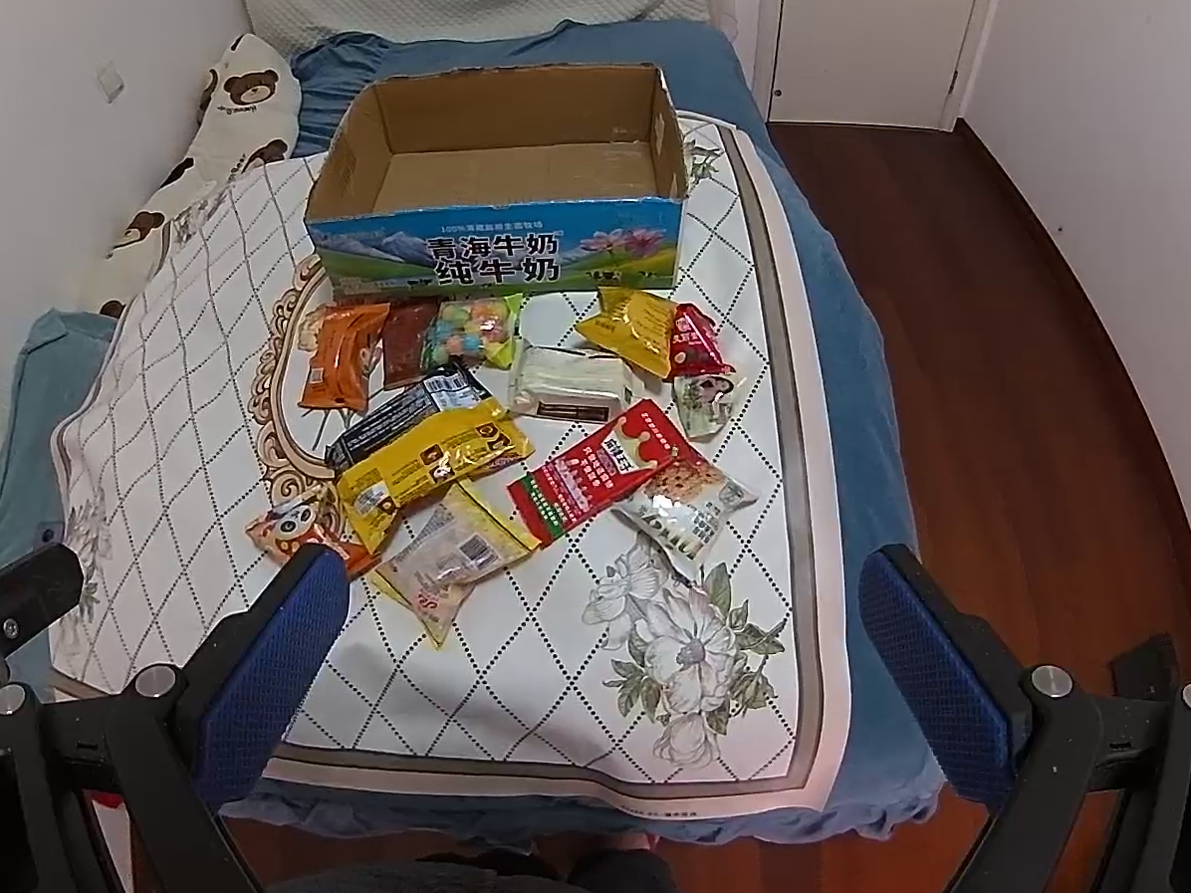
- Is the small red pack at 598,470 thinner than 7 cm in width? Write 1 for yes and 0 for no.
- 1
- Assuming the small red pack stays put, should the cardboard box at 466,182 be carried down or up in the picture to reach it?
- Down.
- which direction in depth does the small red pack travel to get to the cardboard box at 466,182: farther from the camera or closer to it?
- Farther.
- The cookie packet at 555,384 won't move. To reach it, does the cardboard box at 466,182 go up or down in the image?
- Down.
- Compared with 2.8 cm, is the cookie packet at 555,384 wider? Write 1 for yes and 0 for no.
- 1
